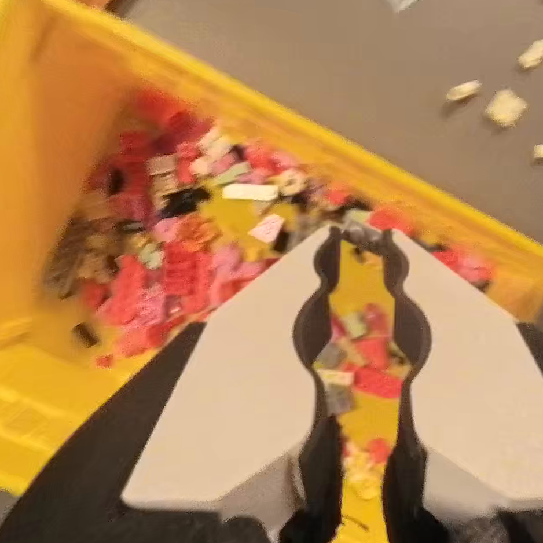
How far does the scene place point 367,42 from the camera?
288 millimetres

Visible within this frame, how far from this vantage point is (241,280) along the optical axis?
31.0cm

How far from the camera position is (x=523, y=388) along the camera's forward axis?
73mm

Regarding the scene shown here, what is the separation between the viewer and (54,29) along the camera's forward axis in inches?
9.73

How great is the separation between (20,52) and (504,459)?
0.262m

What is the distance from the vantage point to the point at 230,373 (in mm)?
86

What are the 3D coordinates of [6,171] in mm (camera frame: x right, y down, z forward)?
(-127, -49, 267)

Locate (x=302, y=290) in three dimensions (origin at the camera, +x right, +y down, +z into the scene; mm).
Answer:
(8, 4, 106)

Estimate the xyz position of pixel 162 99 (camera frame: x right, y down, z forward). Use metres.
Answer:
(-0.060, -0.102, 0.301)

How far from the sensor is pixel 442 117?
0.938ft

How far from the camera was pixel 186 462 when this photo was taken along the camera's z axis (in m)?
0.072

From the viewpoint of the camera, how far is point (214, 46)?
30.5cm

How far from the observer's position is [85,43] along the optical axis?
0.840 feet
